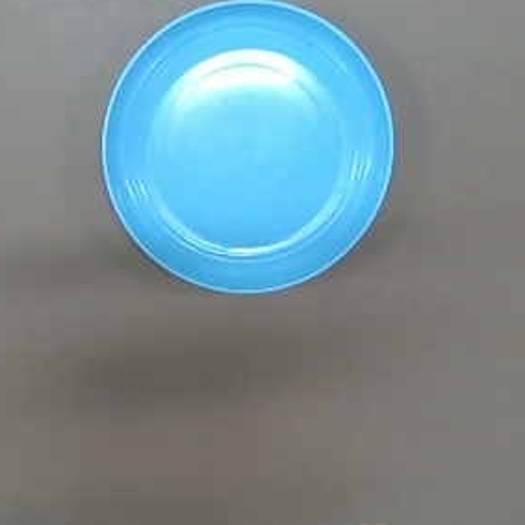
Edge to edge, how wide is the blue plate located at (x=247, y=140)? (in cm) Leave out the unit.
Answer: 19.7
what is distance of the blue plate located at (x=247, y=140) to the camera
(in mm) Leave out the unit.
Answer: 505
